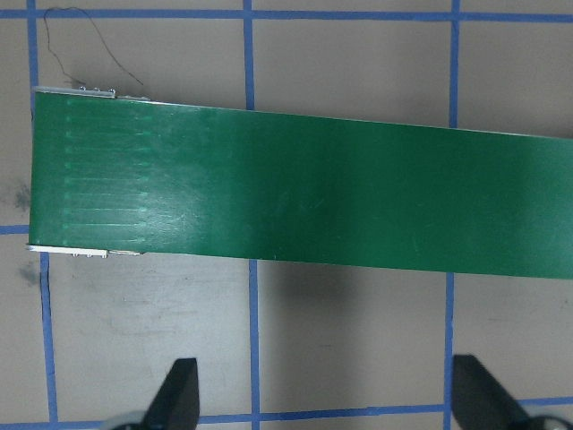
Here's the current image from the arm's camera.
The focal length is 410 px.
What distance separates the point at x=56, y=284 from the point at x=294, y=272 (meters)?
Estimated: 0.278 meters.
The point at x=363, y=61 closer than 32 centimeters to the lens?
nope
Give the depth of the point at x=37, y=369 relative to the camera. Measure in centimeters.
Close to 48.8 centimeters.
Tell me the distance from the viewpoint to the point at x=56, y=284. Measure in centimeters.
I'd say 48.3 centimeters.
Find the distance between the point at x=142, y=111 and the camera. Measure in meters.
It's 0.411 meters away.
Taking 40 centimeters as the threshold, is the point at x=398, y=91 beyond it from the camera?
yep
